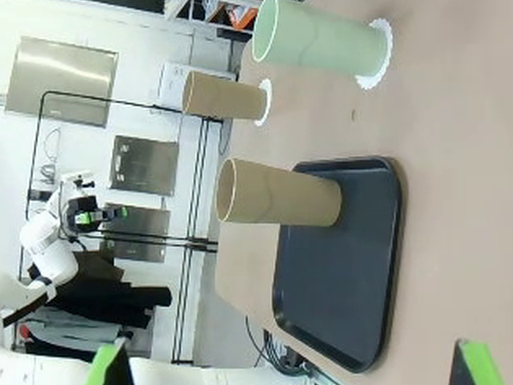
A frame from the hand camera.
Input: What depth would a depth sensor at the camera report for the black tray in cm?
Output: 78.8
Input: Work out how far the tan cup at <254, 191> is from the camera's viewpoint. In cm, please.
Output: 74.1
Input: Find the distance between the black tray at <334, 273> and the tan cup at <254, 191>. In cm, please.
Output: 16.2
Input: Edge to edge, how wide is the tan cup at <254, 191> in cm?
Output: 6.8
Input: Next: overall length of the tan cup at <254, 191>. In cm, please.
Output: 17.2
